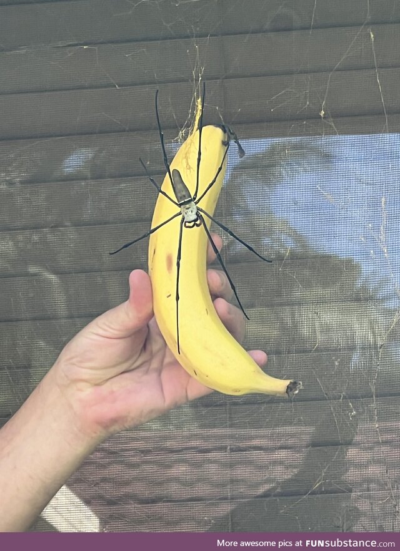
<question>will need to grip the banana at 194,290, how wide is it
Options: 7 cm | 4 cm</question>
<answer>4 cm</answer>
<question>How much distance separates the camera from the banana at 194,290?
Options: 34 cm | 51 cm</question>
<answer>51 cm</answer>
